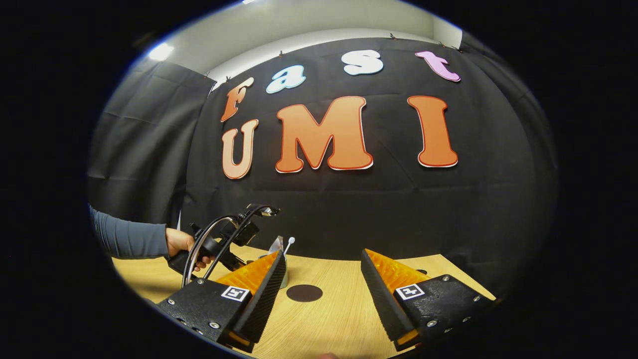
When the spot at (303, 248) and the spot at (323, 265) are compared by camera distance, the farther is the spot at (303, 248).
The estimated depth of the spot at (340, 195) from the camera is 0.518 m.
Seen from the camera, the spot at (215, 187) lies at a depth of 0.775 m.
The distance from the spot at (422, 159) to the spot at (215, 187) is 0.994 m.
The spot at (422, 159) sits 0.407 m from the camera.
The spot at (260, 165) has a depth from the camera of 0.635 m.
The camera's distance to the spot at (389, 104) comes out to 0.443 m.
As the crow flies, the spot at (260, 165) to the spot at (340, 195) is 0.362 m.
